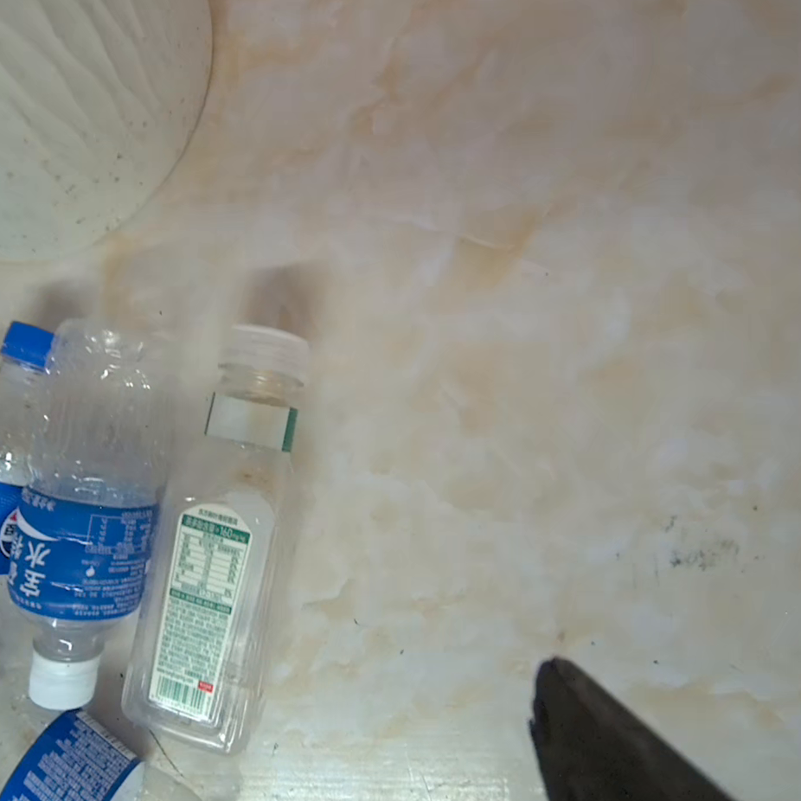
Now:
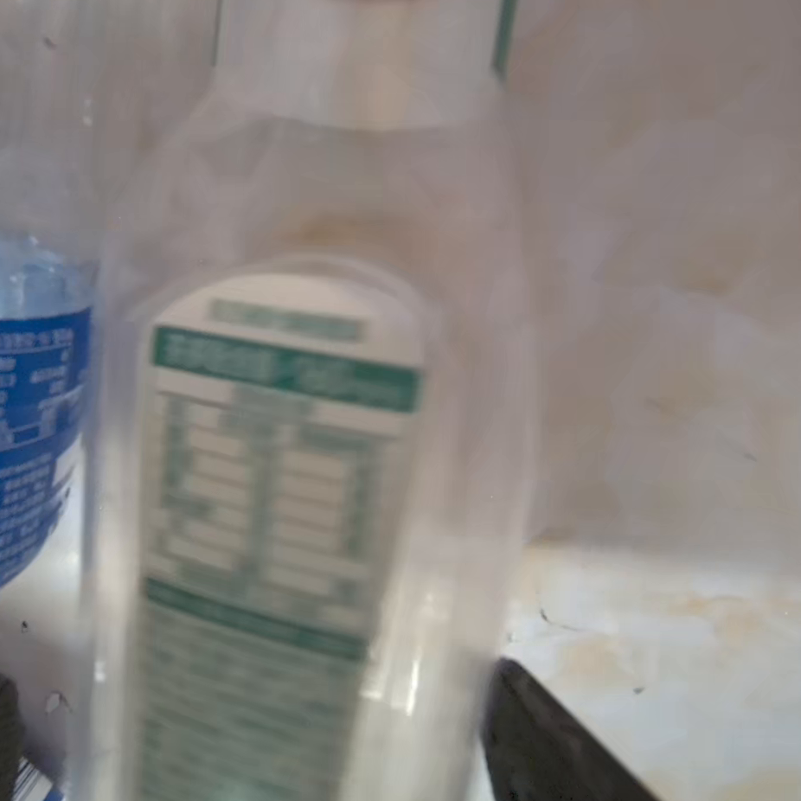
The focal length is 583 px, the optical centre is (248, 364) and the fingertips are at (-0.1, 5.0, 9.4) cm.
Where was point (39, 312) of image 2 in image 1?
[143, 505]
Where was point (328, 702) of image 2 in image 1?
[220, 627]
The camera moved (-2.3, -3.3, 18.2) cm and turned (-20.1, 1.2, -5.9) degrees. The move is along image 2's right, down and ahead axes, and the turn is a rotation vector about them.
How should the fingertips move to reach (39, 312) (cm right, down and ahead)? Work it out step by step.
Same point in image 1: (143, 505)
Lens distortion: small
Without the rotation = (143, 505) rotated by (20.1, -1.2, 5.9) degrees = (129, 286)
Parallax in x = 129 − 39 = 90 px
Pixels from centre = 129 − 248 = -119 px
Depth = (focal length × move right − pixels from centre × move ahead) ÷ parallax = (583 × (-2.3) − (-119) × 18.2) ÷ 90 = (-1340.9 − (-2165.8)) ÷ 90 = 824.9 ÷ 90 = 9.2 cm
Right of the camera = (x − centre x) × depth ÷ focal length = (39 − 248) × 9.2 ÷ 583 = -3.3 cm
Down from the camera = (y − centre y) × depth ÷ focal length = (312 − 364) × 9.2 ÷ 583 = -0.8 cm
From the fingertips = (right, down, depth) − fingertips = (-3.3, -0.8, 9.2) − (-0.1, 5.0, 9.4) = (-3.2, -5.8, -0.2) cm
Is that point where the fingertips would close? no
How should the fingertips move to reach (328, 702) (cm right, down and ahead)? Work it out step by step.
Same point in image 1: (220, 627)
Lens distortion: small
Without the rotation = (220, 627) rotated by (20.1, -1.2, 5.9) degrees = (196, 403)
Parallax in y = 403 − 702 = -299 px
Pixels from centre = 403 − 364 = 39 px
Depth = (focal length × move down − pixels from centre × move ahead) ÷ parallax = (583 × (-3.3) − 39 × 18.2) ÷ (-299) = (-1923.9 − 709.8) ÷ (-299) = -2633.7 ÷ (-299) = 8.8 cm
Right of the camera ≈ 1.2 cm
Down from the camera ≈ 4.8 cm
From the fingertips = (right, down, depth) − fingertips = (1.2, 4.8, 8.8) − (-0.1, 5.0, 9.4) = (1.3, -0.2, -0.6) cm
Is that point where the fingertips would close? yes
